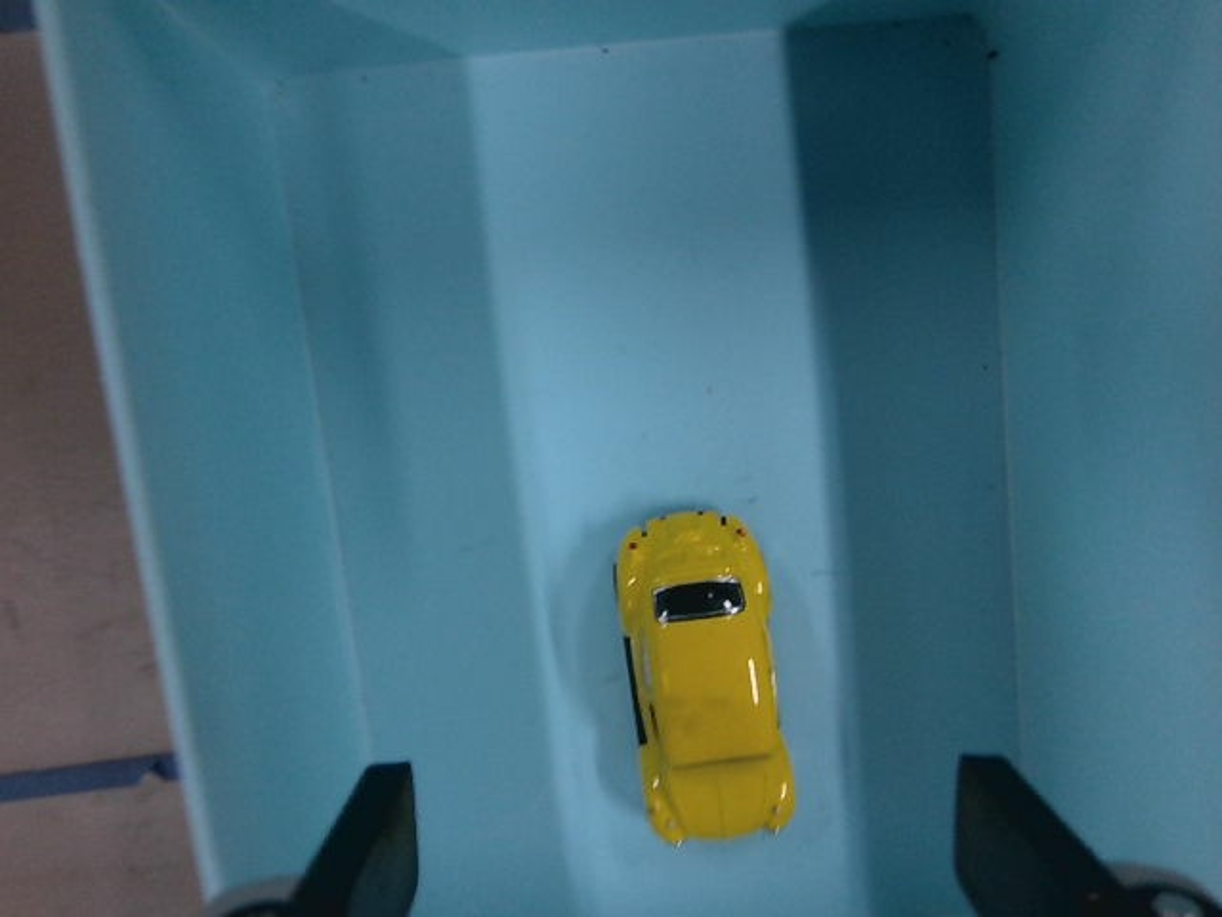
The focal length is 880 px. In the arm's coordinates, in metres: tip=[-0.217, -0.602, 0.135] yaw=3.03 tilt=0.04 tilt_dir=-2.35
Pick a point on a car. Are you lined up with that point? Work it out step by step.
Car: pixel (694, 597)
Where the gripper would land: (650, 644)
Error right in the picture ≈ 0.014 m
Error up in the picture ≈ 0.013 m
Picture right, in the arm's axes = (cos(yaw), sin(yaw)) = (cos(3.03), sin(3.03)) = (-0.994, 0.111)
Picture up, in the arm's axes = (-sin(yaw), cos(yaw)) = (-0.111, -0.994)
Move = error right × picture right + error up × picture up = 0.014 × (-0.994, 0.111) + 0.013 × (-0.111, -0.994) = (-0.015, -0.011) m
Target = tip + move = (-0.217, -0.602) + (-0.015, -0.011) = (-0.232, -0.613) m
Distance to move = √((-0.015)² + (-0.011)²) = 0.019 m
Lined up (within 0.02 m)? 0.019 < 0.02, so yes
